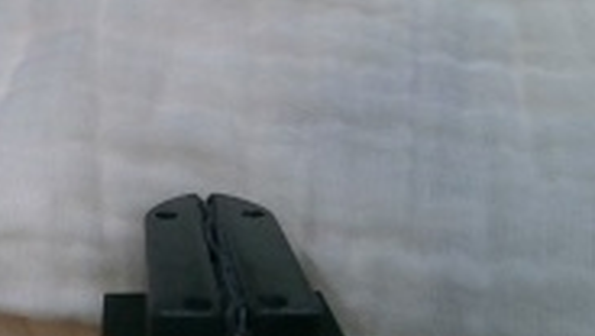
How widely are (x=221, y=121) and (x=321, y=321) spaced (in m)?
0.037

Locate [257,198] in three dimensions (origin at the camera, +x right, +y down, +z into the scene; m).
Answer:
(-0.006, 0.004, 0.099)

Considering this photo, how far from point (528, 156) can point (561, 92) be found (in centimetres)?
1.2

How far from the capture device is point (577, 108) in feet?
0.355

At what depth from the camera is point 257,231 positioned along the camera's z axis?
0.293 ft

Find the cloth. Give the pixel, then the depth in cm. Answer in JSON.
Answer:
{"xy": [108, 88], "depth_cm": 10.6}

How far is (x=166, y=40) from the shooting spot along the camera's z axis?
0.372ft

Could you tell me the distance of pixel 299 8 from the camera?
0.383ft

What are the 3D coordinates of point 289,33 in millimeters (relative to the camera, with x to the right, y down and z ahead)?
(-2, -21, 114)

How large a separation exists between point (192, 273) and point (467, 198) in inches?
1.59

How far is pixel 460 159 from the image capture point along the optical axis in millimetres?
103

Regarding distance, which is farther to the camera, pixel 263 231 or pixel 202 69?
pixel 202 69

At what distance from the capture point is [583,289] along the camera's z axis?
9.7 centimetres

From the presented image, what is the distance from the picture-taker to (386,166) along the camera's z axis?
0.333 ft

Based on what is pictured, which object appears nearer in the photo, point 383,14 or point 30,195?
point 30,195

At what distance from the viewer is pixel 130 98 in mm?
105

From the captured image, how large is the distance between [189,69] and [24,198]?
33 millimetres
